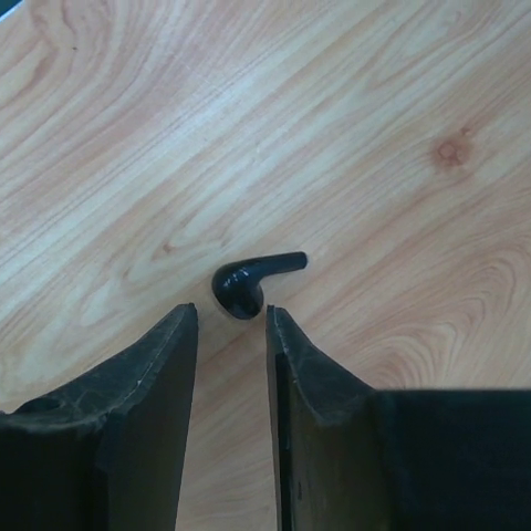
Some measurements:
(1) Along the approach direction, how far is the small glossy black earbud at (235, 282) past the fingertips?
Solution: 8 millimeters
